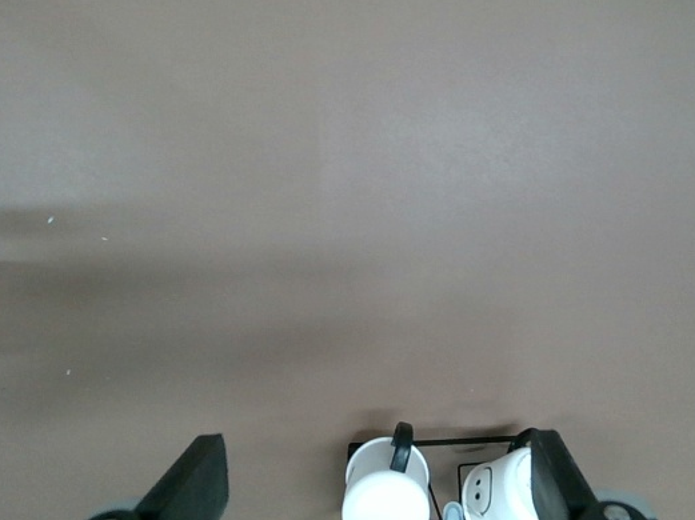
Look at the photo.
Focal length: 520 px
- How far away from the fingertips is the cup located at (x=386, y=503)?
- 387 millimetres
